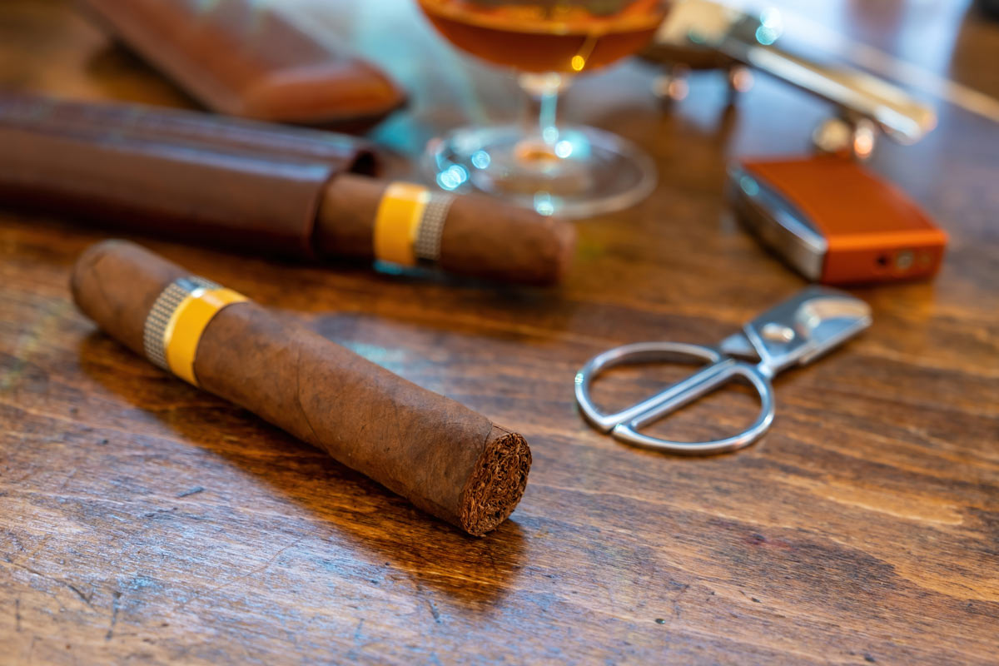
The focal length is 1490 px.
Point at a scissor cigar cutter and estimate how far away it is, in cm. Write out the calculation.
Pixel: (725, 365)
Edges: (591, 422), (869, 309)
Span in pixels = √((869 − 591)² + (422 − 309)²) = 300 px
Real span ≈ 7.1 cm
Depth = focal length × real span ÷ span in pixels = 1490 × 7.1 ÷ 300 = 35.3 cm
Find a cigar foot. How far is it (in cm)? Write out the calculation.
Pixel: (495, 484)
Edges: (473, 534), (516, 434)
Span in pixels = √((516 − 473)² + (534 − 434)²) = 109 px
Real span ≈ 2.2 cm
Depth = focal length × real span ÷ span in pixels = 1490 × 2.2 ÷ 109 = 30.1 cm
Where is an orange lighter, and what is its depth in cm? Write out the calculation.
Pixel: (835, 221)
Edges: (729, 183), (941, 259)
Span in pixels = √((941 − 729)² + (259 − 183)²) = 225 px
Real span ≈ 6.0 cm
Depth = focal length × real span ÷ span in pixels = 1490 × 6.0 ÷ 225 = 39.7 cm
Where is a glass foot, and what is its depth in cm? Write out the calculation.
Pixel: (543, 169)
Edges: (424, 156), (654, 179)
Span in pixels = √((654 − 424)² + (179 − 156)²) = 231 px
Real span ≈ 6.9 cm
Depth = focal length × real span ÷ span in pixels = 1490 × 6.9 ÷ 231 = 44.5 cm
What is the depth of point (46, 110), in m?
0.408
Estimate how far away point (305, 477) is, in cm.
31.1
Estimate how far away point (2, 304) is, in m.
0.367
